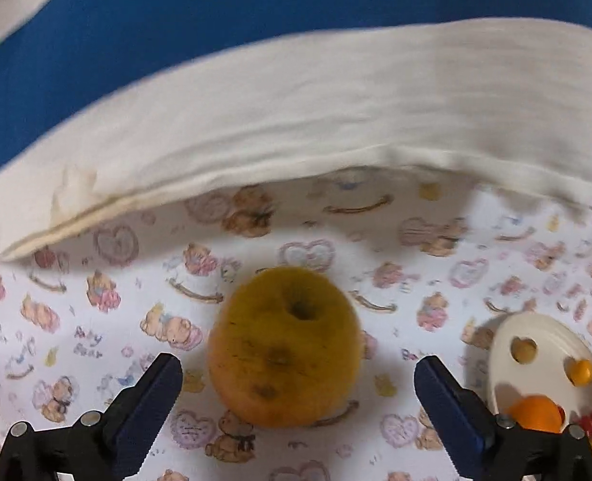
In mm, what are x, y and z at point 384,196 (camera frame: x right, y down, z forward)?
(50, -26, 163)

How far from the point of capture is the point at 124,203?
0.303 ft

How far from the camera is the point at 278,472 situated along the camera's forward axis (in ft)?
0.419

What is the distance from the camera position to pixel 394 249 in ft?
0.623

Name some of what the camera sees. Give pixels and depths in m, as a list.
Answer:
- big yellow apple [286, 344]: 0.122 m

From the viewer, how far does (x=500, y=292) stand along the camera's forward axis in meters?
0.220

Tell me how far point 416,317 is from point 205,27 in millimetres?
232

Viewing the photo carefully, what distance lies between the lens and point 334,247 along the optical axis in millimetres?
189

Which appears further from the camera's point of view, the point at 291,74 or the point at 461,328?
the point at 461,328

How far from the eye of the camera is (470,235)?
18.2 centimetres

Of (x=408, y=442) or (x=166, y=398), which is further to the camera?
(x=408, y=442)

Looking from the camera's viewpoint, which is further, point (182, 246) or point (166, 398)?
point (182, 246)

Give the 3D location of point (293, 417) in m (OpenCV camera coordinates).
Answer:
(-0.001, 0.084, 0.123)

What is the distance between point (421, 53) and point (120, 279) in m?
0.217

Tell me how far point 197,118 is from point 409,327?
21.1 cm

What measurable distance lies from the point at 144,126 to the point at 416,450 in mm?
220

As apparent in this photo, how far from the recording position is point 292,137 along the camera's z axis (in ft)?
0.284

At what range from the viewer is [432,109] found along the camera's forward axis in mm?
70
